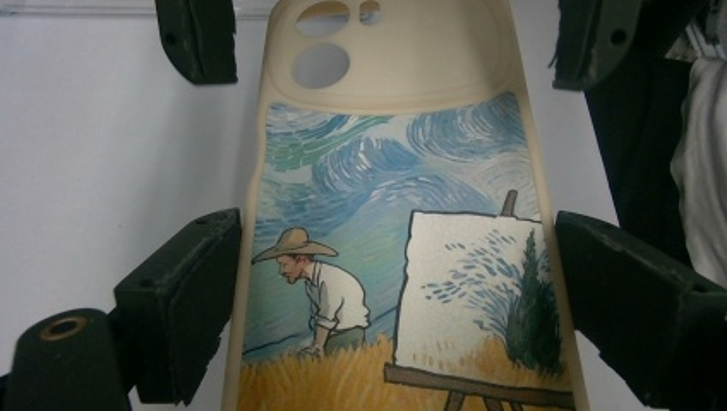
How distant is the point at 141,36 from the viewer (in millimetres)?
239

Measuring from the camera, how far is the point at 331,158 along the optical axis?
0.304ft

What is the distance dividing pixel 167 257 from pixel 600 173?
0.729ft

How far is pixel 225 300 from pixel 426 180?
53 millimetres

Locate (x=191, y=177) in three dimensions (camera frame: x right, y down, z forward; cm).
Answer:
(-9.5, -1.6, 20.5)

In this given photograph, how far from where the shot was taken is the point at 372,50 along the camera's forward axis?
0.354 feet

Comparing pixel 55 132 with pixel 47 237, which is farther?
pixel 55 132

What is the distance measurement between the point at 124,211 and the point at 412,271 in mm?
181

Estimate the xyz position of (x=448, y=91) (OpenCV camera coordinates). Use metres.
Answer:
(0.023, -0.031, 0.101)

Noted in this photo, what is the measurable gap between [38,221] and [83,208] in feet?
0.074

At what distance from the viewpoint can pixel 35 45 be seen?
23.6cm

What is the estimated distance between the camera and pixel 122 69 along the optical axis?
0.754 feet

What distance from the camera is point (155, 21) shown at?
24.3cm

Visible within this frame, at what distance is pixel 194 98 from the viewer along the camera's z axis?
8.78 inches

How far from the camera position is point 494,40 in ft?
0.354

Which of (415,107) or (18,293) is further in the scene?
(18,293)

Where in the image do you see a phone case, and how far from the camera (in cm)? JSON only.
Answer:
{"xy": [403, 257], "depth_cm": 8.3}
